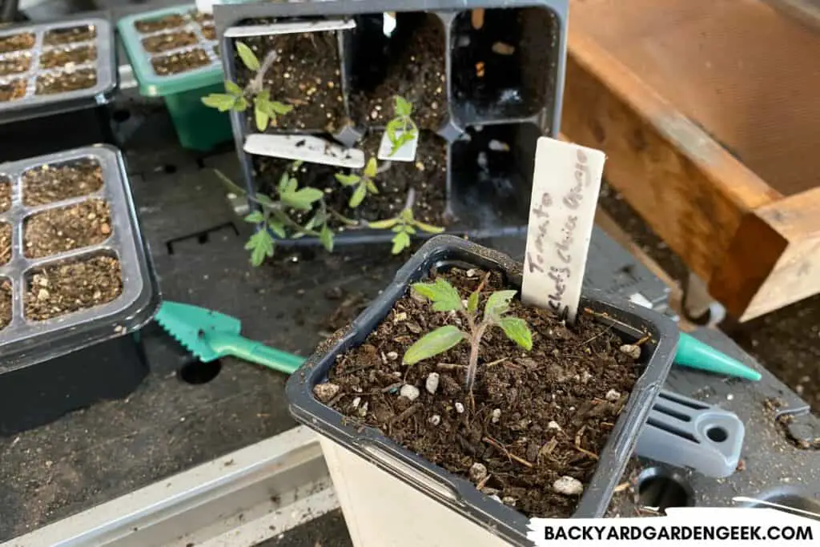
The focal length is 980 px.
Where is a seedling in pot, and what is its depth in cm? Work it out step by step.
Position in the image: (475, 327)
Endpoints: (407, 349), (525, 321)
Size in pixels = √((525 − 407)² + (349 − 321)²) = 121 px
Actual size ≈ 3.8 cm
Distance = focal length × actual size ÷ size in pixels = 980 × 3.8 ÷ 121 = 30.8 cm
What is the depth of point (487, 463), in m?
0.30
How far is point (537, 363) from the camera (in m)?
0.32
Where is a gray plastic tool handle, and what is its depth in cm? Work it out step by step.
Position in the image: (692, 436)
Endpoints: (646, 423), (741, 448)
Size in pixels = √((741 − 646)² + (448 − 423)²) = 98 px
Actual size ≈ 3.6 cm
Distance = focal length × actual size ÷ size in pixels = 980 × 3.6 ÷ 98 = 36.0 cm
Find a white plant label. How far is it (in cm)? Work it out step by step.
Position in the image: (560, 224)
Endpoints: (552, 309), (570, 143)
Size in pixels = √((570 − 552)² + (309 − 143)²) = 167 px
Actual size ≈ 5.2 cm
Distance = focal length × actual size ÷ size in pixels = 980 × 5.2 ÷ 167 = 30.5 cm
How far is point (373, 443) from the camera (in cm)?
29.3
